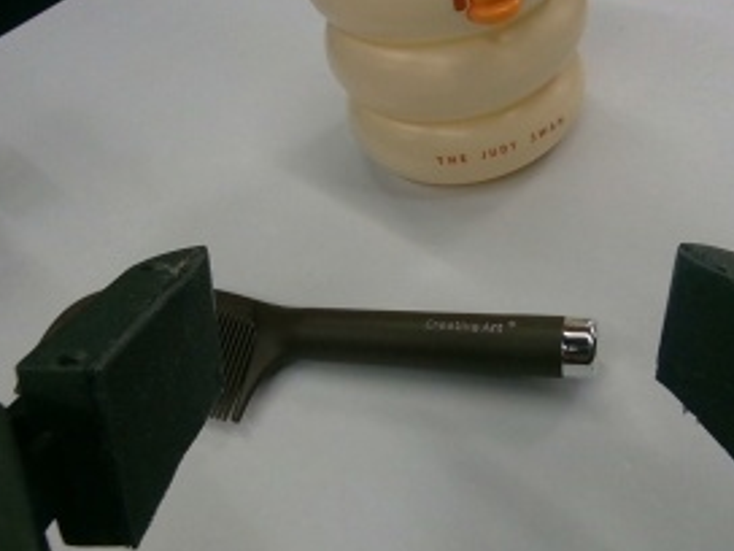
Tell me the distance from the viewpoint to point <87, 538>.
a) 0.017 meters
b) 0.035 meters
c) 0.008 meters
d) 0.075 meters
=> d) 0.075 meters
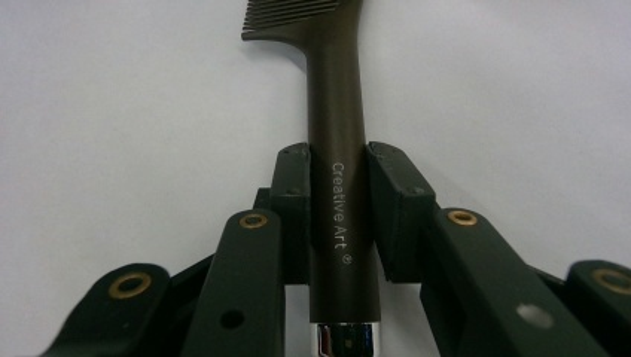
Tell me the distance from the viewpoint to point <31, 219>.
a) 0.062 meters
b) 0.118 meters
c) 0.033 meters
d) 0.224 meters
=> b) 0.118 meters
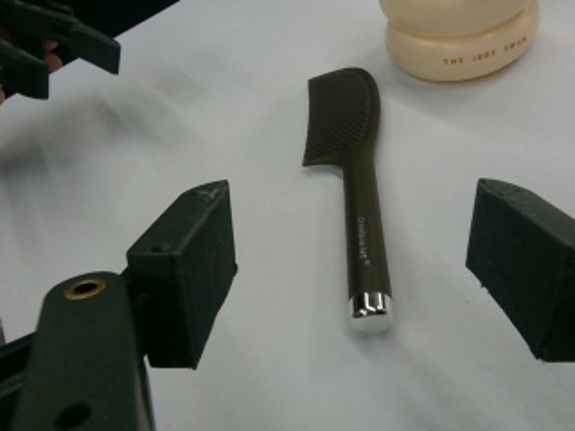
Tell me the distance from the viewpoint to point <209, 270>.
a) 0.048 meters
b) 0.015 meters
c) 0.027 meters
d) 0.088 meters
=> d) 0.088 meters
